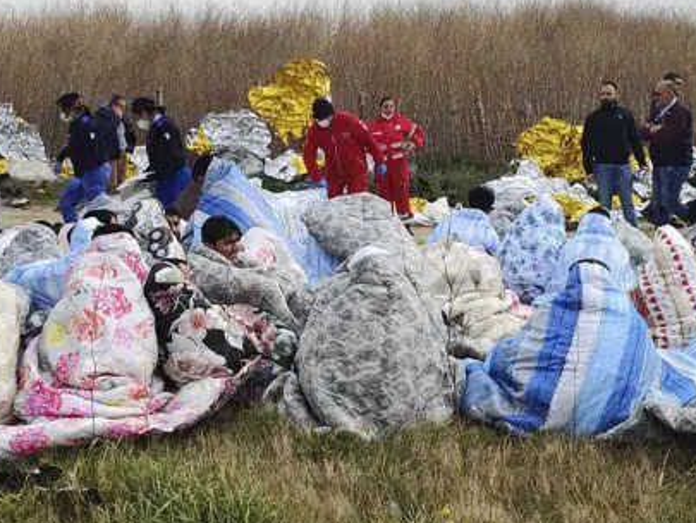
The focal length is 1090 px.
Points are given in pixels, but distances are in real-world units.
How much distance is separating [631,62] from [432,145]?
12.7 feet

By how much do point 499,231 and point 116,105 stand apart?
5568mm

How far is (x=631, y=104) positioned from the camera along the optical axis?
703 inches

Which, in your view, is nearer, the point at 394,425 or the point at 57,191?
the point at 394,425

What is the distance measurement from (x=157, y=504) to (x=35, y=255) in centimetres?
361

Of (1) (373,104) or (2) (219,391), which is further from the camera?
(1) (373,104)

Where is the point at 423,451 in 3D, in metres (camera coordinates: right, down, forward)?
(0.30, 0.74, 4.25)

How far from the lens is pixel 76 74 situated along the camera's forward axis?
21194 mm

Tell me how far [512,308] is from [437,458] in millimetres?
2312

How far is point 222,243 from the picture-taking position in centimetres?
595

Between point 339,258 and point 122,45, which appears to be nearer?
point 339,258

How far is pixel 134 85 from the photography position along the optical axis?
21209 mm

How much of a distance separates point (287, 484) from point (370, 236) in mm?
3552

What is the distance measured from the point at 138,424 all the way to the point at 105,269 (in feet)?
2.57

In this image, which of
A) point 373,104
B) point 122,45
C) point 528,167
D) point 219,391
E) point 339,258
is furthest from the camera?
point 122,45

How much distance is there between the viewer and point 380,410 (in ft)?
15.0

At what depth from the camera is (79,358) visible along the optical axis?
469 centimetres

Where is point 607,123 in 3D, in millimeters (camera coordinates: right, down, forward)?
(2369, -1263, 9730)

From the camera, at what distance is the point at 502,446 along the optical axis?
169 inches

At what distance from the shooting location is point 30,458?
4278 mm

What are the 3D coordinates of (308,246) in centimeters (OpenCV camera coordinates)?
(-27, -11, 778)

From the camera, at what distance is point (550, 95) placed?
17789 millimetres

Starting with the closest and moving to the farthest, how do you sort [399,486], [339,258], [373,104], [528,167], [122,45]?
[399,486], [339,258], [528,167], [373,104], [122,45]
